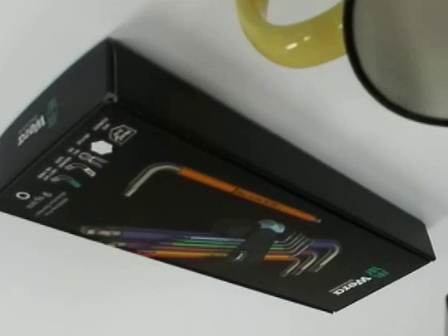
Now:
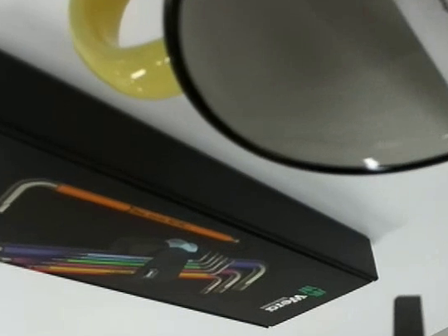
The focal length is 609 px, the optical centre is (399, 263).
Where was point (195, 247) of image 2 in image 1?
[282, 228]
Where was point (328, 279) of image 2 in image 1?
[392, 259]
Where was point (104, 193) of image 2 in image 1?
[216, 176]
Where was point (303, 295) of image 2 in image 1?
[368, 277]
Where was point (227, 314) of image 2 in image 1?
[299, 299]
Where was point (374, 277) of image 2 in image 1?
[432, 257]
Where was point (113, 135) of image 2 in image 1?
[223, 124]
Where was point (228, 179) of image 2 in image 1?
[310, 165]
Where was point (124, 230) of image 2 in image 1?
[226, 211]
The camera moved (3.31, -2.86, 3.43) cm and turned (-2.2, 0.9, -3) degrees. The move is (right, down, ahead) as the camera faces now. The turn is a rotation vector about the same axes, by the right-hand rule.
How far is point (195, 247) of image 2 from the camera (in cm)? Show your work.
In image 1: (282, 228)
Lens distortion: small
With the camera's turn undone = (282, 228) rotated by (2.2, -0.9, 3) degrees = (274, 198)
Parallax in x = 274 - 195 = 79 px
Pixels from centre = 274 - 399 = -125 px
Depth = (focal length × move right - pixels from centre × move ahead) / parallax = (609 × 3.31 - (-125) × 3.43) / 79 = (2015.79 - (-428.75)) / 79 = 2444.54 / 79 = 30.9 cm
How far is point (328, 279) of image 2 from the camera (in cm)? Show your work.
In image 1: (392, 259)
Lens distortion: small
With the camera's turn undone = (392, 259) rotated by (2.2, -0.9, 3) degrees = (383, 235)
Parallax in x = 383 - 328 = 55 px
Pixels from centre = 383 - 399 = -16 px
Depth = (focal length × move right - pixels from centre × move ahead) / parallax = (609 × 3.31 - (-16) × 3.43) / 55 = (2015.79 - (-54.88)) / 55 = 2070.67 / 55 = 37.6 cm
